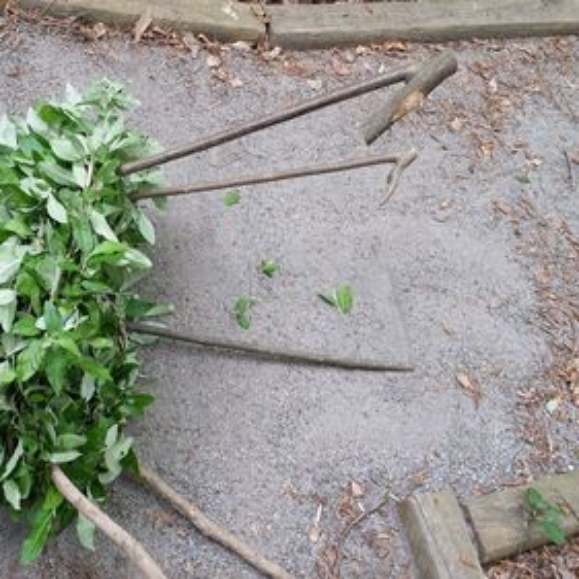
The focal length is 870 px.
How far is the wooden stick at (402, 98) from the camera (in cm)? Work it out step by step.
Endpoints: (359, 135), (454, 55)
Actual size ≈ 30.2 cm
Apparent size = √((454 - 359)² + (135 - 55)²) = 124 px
Distance = focal length · actual size / apparent size = 870 · 30.2 / 124 = 211.9 cm
